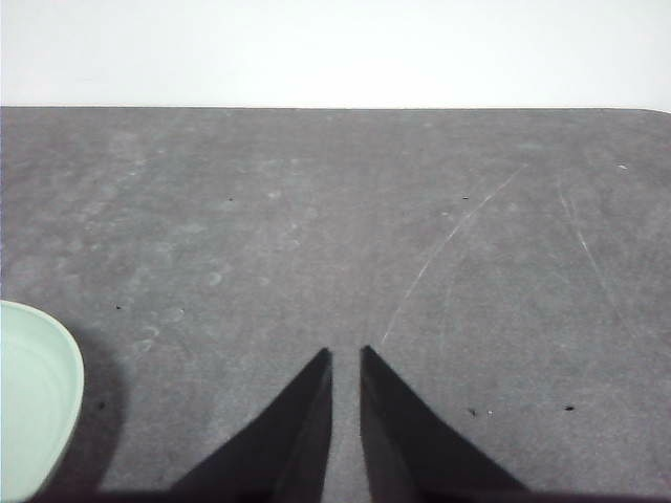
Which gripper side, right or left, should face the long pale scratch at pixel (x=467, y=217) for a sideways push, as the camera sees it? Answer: right
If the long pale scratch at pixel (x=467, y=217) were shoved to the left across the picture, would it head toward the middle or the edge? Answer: the middle
